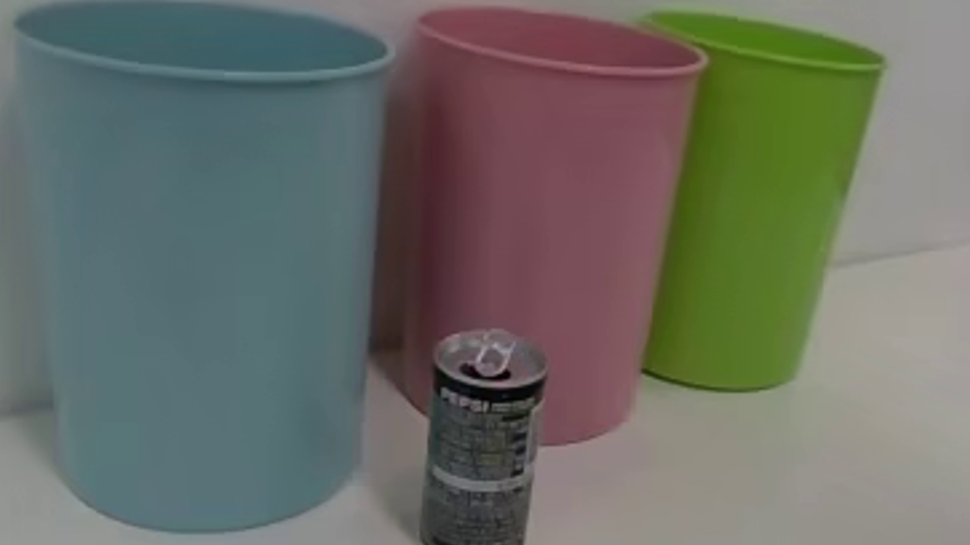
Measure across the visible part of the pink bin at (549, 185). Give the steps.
Actual span ≈ 14.4 cm
Endpoints: (411, 197), (662, 250)
Span in the image = √((662 − 411)² + (250 − 197)²) = 257 px
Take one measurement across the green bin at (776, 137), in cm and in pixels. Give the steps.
Actual span ≈ 25.8 cm
Endpoints: (708, 387), (768, 26)
Span in the image = √((768 − 708)² + (387 − 26)²) = 366 px
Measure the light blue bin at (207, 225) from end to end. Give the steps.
Actual span ≈ 26.1 cm
Endpoints: (169, 527), (206, 4)
Span in the image = √((206 − 169)² + (527 − 4)²) = 524 px
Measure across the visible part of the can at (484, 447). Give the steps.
Actual span ≈ 4.9 cm
Endpoints: (430, 443), (536, 451)
Span in the image = √((536 − 430)² + (451 − 443)²) = 106 px
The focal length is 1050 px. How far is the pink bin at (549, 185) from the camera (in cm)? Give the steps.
Distance = focal length × actual span / span in the image = 1050 × 14.4 / 257 = 58.8 cm
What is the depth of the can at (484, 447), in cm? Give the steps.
Distance = focal length × actual span / span in the image = 1050 × 4.9 / 106 = 48.5 cm
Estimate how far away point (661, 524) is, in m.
0.552
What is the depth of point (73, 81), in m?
0.404
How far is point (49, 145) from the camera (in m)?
0.427
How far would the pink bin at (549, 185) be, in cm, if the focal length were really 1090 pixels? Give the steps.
Distance = focal length × actual span / span in the image = 1090 × 14.4 / 257 = 61.1 cm
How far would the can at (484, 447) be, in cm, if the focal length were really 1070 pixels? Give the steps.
Distance = focal length × actual span / span in the image = 1070 × 4.9 / 106 = 49.5 cm
